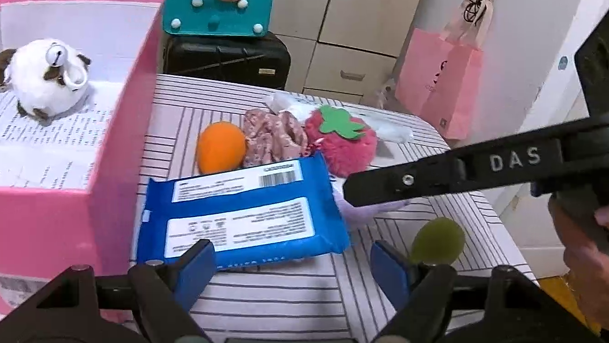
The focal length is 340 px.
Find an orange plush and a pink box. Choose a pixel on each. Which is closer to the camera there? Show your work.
Orange plush: pixel (222, 144), depth: about 26.9 cm
Pink box: pixel (93, 237), depth: about 10.9 cm
Depths: 10.9 < 26.9
Closer: pink box
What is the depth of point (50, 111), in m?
0.261
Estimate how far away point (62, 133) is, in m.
0.265
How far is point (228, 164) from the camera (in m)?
0.270
